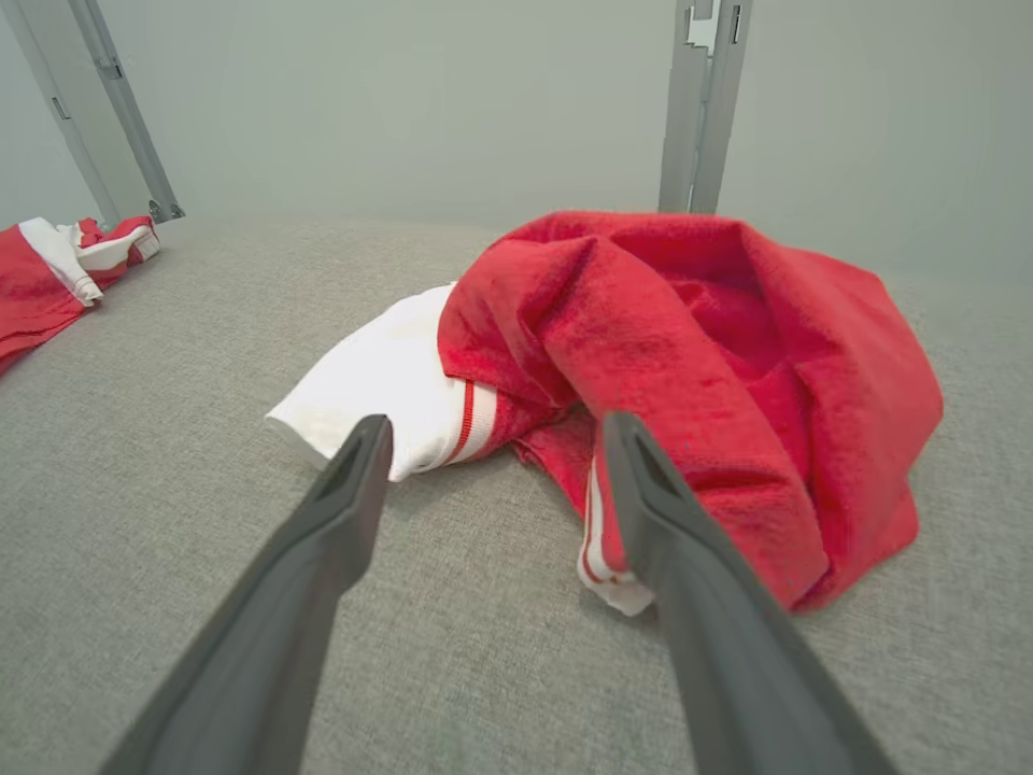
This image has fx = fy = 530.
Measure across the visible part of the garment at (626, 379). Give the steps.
Real size: about 19.5 cm
Opposite edges: (446, 285), (917, 533)
Size in pixels = sqrt((917 - 446)^2 + (533 - 285)^2) = 532 px
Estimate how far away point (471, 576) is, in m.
0.188
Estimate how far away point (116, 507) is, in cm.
23.6
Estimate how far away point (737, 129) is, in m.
0.601
